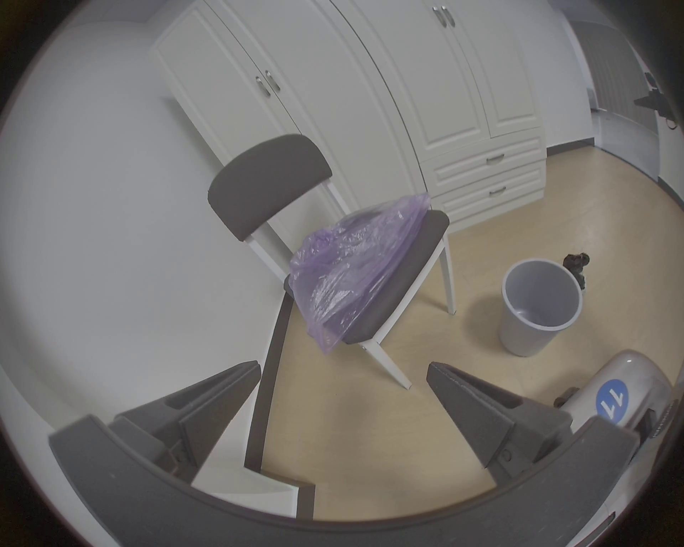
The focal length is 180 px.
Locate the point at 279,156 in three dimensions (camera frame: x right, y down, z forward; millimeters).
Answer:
(-186, -351, 478)

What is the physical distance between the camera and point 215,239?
0.822 m

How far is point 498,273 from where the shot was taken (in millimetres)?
643

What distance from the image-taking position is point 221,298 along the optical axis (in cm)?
75.3

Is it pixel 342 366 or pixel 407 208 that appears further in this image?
pixel 342 366

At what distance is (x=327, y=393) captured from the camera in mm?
667

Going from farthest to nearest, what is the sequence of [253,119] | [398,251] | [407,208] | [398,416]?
1. [253,119]
2. [398,416]
3. [407,208]
4. [398,251]

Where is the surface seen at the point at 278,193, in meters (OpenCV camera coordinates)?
(-0.183, -0.236, 0.497)

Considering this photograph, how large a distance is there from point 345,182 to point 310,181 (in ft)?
0.946

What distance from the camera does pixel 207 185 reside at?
2.763ft

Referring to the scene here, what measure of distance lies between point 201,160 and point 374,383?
4.796ft

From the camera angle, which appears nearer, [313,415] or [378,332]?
[378,332]

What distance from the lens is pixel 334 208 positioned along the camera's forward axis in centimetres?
87.3

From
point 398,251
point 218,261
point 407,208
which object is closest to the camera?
point 398,251

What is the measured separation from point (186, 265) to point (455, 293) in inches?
45.03

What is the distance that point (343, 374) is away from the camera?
0.700 m

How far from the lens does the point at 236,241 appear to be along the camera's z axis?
0.946 metres

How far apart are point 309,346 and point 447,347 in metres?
0.633

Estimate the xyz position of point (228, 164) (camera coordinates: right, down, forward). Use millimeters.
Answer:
(-315, -305, 417)

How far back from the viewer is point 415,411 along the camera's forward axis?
47.9 centimetres

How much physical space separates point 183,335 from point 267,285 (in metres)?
0.577

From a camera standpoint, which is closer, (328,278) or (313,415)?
(328,278)

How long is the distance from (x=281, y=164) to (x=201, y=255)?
22.59 inches
